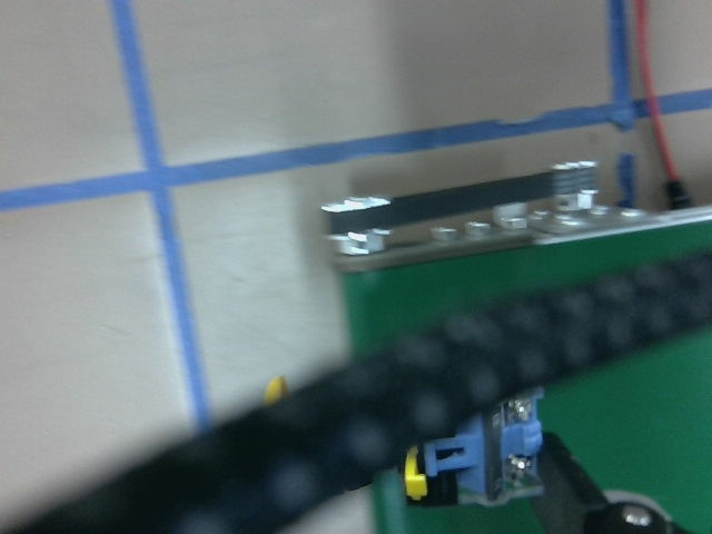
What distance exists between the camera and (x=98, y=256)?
27.2 cm

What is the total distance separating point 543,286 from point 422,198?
0.06 meters

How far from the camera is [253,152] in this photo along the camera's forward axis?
26.4cm

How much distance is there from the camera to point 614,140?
0.27m

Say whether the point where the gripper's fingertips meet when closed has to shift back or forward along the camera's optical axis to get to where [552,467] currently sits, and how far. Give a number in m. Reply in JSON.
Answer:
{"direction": "back", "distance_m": 0.028}

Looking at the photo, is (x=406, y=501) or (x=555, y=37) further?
(x=555, y=37)

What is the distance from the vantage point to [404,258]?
0.20 m

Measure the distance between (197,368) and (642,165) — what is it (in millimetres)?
264

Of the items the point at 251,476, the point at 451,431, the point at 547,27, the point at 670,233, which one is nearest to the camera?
the point at 251,476

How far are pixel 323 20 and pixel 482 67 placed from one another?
8.2 cm

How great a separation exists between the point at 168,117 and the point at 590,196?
0.676 ft

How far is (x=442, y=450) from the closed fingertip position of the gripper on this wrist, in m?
0.03

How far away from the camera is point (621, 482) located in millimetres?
227

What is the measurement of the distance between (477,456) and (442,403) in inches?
0.81

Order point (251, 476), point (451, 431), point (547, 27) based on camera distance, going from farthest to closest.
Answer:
point (547, 27) → point (451, 431) → point (251, 476)

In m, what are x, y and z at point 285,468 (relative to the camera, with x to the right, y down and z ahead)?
(-0.017, 0.045, 0.117)

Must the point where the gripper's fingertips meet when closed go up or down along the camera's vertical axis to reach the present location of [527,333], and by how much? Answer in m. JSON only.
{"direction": "up", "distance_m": 0.039}

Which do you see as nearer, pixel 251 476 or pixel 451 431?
pixel 251 476

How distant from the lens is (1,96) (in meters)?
0.25

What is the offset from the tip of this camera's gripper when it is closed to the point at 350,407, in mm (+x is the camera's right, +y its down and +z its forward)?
(-14, -22, -30)

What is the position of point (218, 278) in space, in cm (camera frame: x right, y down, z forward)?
(-7.5, 0.5, 27.7)

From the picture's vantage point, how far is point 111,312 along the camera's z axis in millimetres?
279

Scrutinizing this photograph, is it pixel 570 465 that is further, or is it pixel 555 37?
pixel 555 37

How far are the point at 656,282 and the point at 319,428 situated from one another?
125mm

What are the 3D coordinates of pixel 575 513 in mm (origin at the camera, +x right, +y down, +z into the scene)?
(44, 50, 105)

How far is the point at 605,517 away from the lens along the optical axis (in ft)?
0.34

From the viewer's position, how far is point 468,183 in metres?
0.27
